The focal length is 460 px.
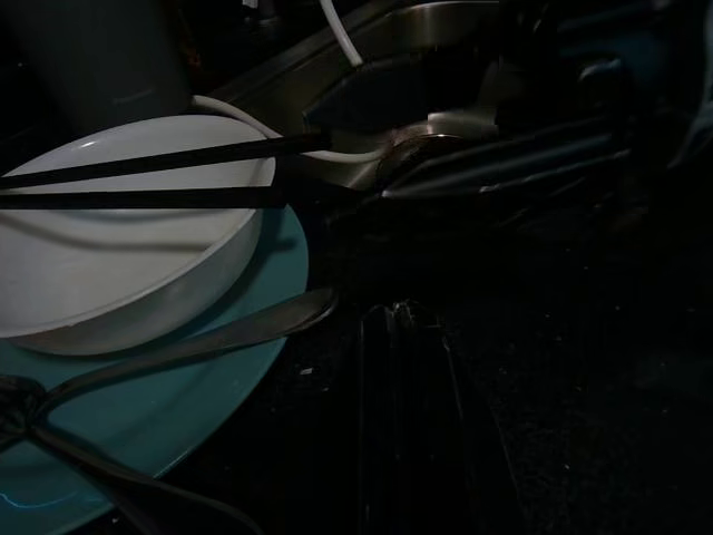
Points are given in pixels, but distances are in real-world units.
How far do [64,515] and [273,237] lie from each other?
14.1cm

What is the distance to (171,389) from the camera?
7.08 inches

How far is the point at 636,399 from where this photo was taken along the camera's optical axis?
148mm

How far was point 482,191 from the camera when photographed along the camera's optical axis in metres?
0.112

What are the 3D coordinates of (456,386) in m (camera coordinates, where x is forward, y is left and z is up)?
(0.076, -0.017, -0.020)

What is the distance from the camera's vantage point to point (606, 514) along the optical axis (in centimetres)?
12.6

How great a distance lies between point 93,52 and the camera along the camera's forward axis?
1.166 feet

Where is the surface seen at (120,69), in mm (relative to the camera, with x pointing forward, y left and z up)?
(371, 189, 159)

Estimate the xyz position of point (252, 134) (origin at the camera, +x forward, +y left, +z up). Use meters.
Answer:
(0.244, 0.054, 0.070)

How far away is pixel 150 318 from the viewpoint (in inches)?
6.94

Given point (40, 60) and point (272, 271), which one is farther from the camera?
point (40, 60)

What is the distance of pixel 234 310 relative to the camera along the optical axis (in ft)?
0.690

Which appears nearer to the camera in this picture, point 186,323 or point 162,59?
point 186,323

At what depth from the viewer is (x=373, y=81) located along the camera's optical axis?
175 mm

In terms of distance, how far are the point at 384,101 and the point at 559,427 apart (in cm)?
13.3

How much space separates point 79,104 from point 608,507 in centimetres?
44.1

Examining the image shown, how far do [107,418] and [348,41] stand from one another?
0.391 m

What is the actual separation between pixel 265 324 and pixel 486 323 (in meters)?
0.090

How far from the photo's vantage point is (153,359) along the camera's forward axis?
18.9 centimetres

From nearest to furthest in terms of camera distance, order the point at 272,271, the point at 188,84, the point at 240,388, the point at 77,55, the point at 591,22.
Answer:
1. the point at 591,22
2. the point at 240,388
3. the point at 272,271
4. the point at 77,55
5. the point at 188,84

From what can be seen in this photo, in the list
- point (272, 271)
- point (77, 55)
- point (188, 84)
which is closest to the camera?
point (272, 271)

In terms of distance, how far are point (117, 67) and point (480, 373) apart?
37.1cm
